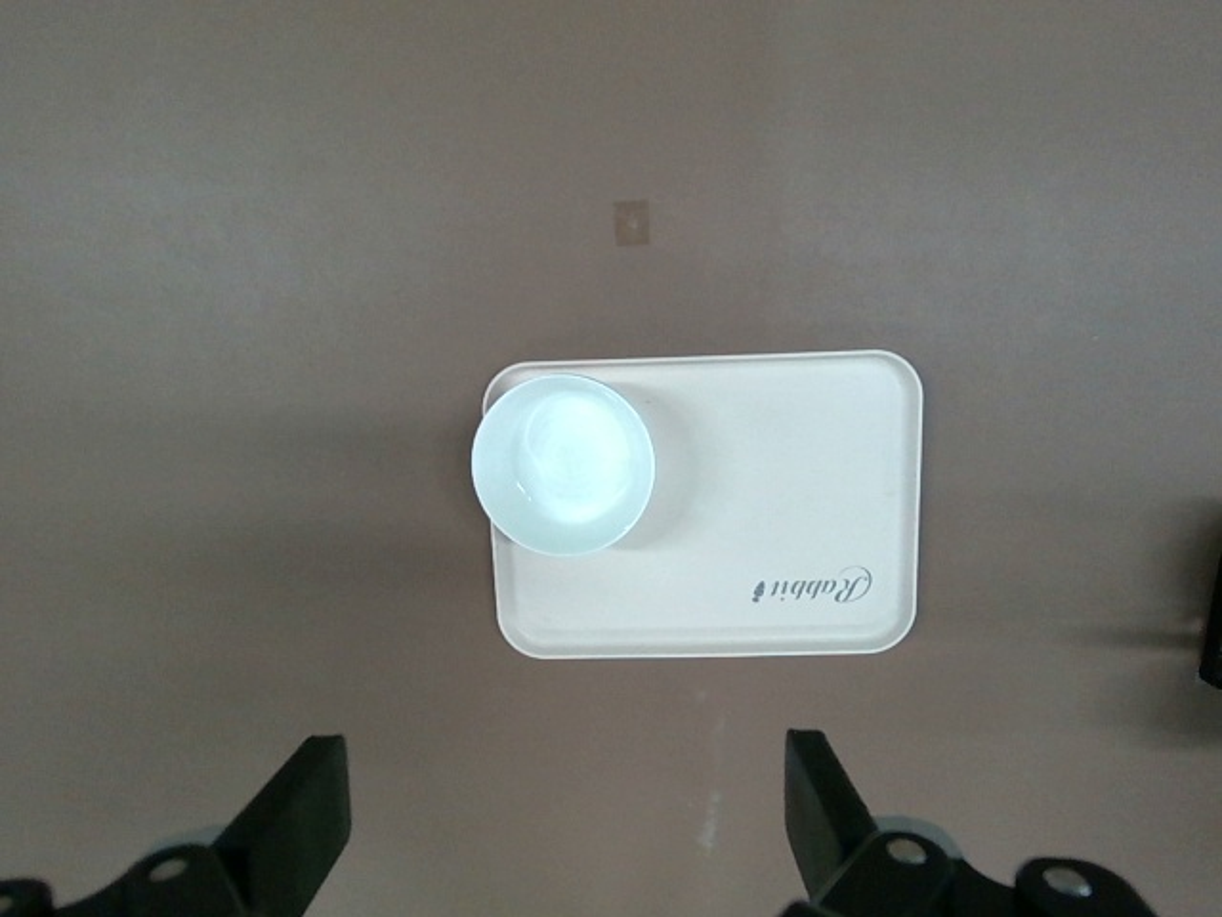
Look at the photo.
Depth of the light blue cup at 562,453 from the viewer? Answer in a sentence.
The range from the camera to the light blue cup at 562,453 is 51.9 cm.
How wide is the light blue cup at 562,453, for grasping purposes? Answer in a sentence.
For the light blue cup at 562,453, the width is 12.0 cm.
